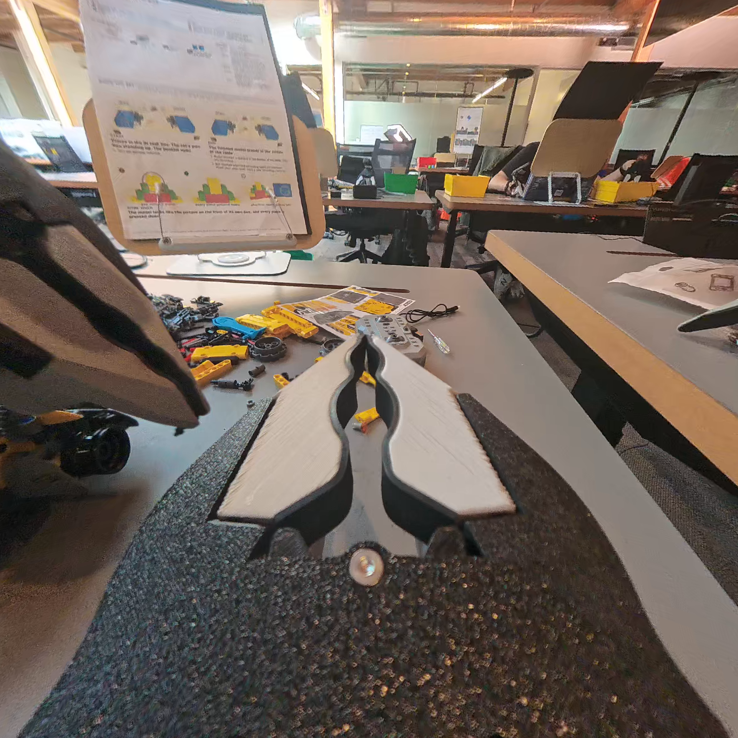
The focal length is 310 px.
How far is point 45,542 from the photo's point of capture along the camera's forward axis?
0.180m

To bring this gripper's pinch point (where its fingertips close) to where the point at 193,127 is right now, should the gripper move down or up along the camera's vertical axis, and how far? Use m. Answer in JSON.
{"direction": "up", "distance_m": 0.379}

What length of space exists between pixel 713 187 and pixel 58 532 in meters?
4.871

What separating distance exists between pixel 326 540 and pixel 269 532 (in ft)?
0.471

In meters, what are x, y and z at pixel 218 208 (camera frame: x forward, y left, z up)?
(0.519, 0.252, 0.269)

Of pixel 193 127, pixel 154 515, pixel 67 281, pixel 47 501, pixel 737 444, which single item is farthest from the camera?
pixel 193 127

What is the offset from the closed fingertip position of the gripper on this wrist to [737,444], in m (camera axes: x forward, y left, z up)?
(0.016, -0.202, -0.055)

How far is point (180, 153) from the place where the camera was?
497 millimetres

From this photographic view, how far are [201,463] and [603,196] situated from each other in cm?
244.0

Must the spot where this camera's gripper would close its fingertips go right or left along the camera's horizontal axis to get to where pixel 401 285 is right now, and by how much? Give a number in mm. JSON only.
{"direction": "right", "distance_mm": 62}

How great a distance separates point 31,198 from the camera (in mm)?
127

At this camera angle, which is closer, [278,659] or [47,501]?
[278,659]

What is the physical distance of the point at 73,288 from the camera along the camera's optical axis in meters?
0.129

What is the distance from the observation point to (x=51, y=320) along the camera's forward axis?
11.3 centimetres

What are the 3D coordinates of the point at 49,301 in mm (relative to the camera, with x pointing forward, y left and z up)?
(115, 119, 25)

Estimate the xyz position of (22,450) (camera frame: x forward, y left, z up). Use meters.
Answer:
(0.176, 0.197, -0.046)

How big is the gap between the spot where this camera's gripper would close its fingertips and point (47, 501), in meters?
0.235

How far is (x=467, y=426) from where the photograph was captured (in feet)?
0.281

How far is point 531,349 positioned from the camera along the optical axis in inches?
15.38

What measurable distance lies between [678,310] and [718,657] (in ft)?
0.903

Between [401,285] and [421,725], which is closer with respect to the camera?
[421,725]

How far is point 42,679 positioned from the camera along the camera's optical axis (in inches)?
5.24

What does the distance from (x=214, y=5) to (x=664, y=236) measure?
91.6 centimetres

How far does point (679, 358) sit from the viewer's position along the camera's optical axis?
220mm

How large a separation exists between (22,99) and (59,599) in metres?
8.183

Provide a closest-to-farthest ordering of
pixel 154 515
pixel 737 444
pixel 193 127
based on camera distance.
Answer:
pixel 154 515 → pixel 737 444 → pixel 193 127
